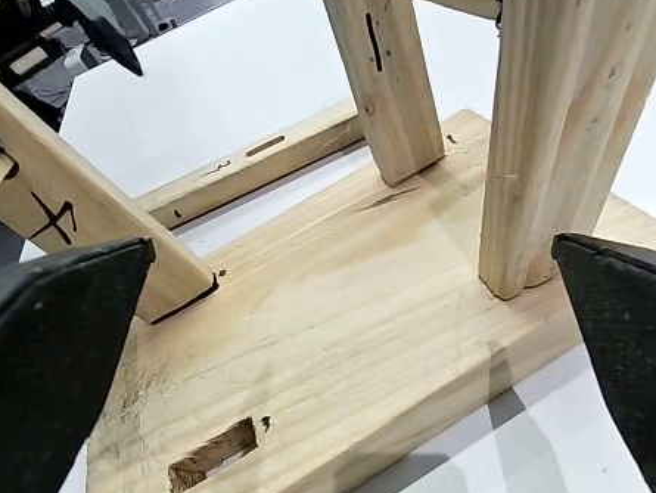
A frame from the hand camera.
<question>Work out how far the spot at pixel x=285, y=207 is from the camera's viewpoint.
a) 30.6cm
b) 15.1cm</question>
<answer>a</answer>
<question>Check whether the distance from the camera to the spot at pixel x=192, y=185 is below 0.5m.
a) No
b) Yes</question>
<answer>b</answer>
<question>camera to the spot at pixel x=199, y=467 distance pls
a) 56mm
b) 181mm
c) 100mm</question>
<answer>b</answer>
